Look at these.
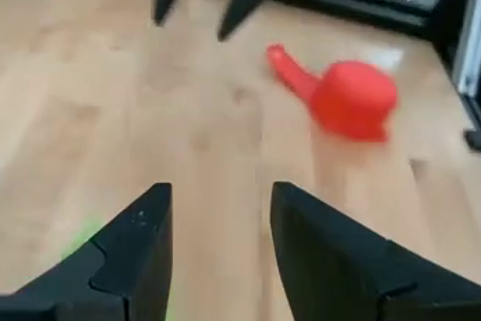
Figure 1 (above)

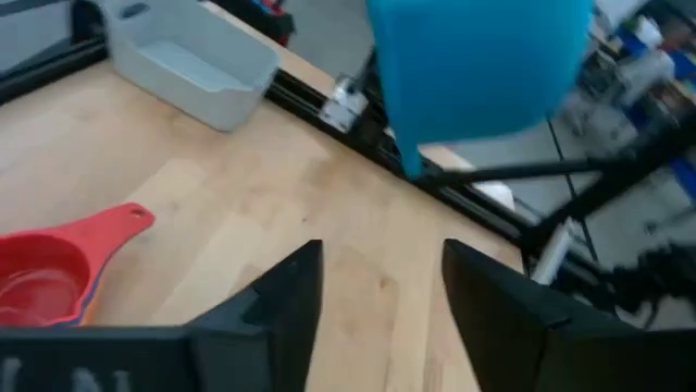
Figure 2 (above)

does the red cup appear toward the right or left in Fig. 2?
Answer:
left
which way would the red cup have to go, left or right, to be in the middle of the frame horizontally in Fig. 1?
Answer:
left
